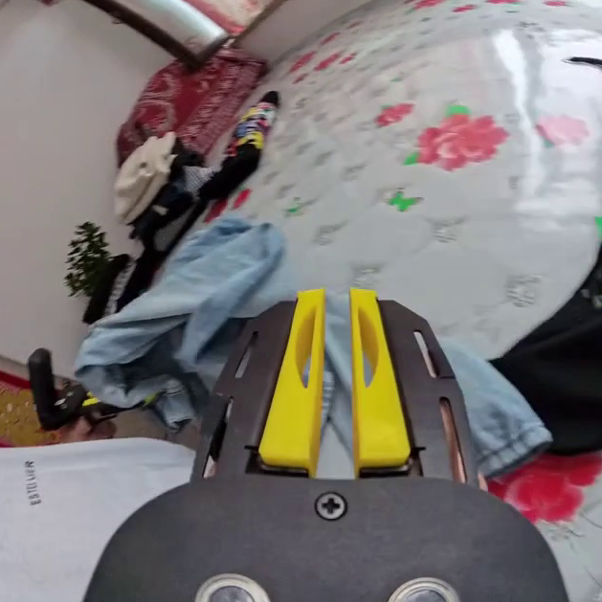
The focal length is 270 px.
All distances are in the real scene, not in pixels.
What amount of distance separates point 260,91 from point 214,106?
0.34m

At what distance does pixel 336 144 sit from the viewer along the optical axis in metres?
0.56

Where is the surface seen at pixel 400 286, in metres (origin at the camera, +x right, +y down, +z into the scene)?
(0.125, -0.018, 0.323)

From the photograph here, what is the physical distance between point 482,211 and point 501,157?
0.10 m

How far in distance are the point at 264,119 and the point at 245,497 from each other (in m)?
1.13

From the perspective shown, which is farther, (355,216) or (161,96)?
(161,96)

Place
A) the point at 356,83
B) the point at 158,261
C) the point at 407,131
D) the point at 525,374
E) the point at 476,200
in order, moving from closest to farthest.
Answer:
the point at 525,374 < the point at 476,200 < the point at 407,131 < the point at 356,83 < the point at 158,261

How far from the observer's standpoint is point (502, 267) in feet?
0.80

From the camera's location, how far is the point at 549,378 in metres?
0.17

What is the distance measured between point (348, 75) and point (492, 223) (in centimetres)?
80.0

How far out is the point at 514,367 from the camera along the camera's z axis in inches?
7.88

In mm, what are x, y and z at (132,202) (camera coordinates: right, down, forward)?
(-681, -389, 928)

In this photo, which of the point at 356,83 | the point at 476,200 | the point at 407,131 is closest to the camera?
the point at 476,200

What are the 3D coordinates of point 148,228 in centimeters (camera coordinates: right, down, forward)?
(-64.4, -30.1, 101.8)

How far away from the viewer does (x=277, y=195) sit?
0.64 m

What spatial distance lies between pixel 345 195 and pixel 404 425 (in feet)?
1.52

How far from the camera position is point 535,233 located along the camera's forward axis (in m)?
0.23

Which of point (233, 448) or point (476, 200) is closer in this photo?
point (233, 448)

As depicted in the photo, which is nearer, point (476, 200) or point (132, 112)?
point (476, 200)

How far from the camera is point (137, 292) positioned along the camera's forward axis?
3.866 ft

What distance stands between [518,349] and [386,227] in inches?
9.63

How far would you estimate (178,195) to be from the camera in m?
0.95

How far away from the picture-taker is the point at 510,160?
0.27m
